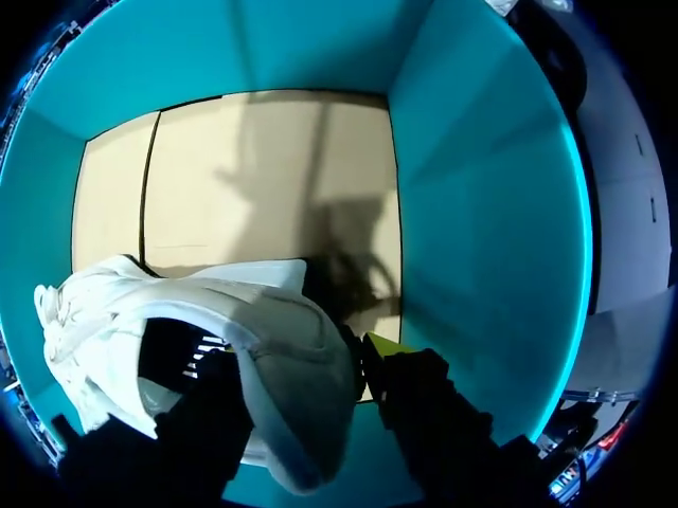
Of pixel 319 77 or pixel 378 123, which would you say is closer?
pixel 319 77

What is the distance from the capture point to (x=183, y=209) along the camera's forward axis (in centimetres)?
14.4

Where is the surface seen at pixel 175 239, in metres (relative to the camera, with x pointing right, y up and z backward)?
(-0.122, 0.011, -0.144)

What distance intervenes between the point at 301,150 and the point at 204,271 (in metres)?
0.110

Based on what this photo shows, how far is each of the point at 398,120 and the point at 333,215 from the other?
94 millimetres

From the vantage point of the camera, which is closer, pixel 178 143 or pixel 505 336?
pixel 505 336

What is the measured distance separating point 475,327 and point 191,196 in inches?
7.89

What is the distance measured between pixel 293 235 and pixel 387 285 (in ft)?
0.256

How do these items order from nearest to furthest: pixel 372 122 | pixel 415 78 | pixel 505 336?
1. pixel 505 336
2. pixel 415 78
3. pixel 372 122

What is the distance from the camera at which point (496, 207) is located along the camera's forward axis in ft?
0.227

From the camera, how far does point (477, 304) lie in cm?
8.3

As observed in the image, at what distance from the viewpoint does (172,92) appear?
11.8 centimetres

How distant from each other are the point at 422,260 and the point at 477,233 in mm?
55

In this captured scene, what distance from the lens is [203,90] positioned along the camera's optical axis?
0.130m

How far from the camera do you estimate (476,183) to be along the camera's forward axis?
8.0 centimetres

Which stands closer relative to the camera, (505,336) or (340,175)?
(505,336)

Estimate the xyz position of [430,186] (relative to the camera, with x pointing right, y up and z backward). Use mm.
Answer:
(58, 39, -119)

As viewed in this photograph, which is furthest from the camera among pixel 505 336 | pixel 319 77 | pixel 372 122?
pixel 372 122

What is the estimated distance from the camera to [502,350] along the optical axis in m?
0.063

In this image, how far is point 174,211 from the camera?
0.470ft

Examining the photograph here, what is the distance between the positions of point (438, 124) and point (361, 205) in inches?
3.19

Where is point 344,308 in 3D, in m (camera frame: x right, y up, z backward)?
(0.009, -0.040, -0.161)

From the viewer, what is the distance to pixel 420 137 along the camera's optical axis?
0.122 metres
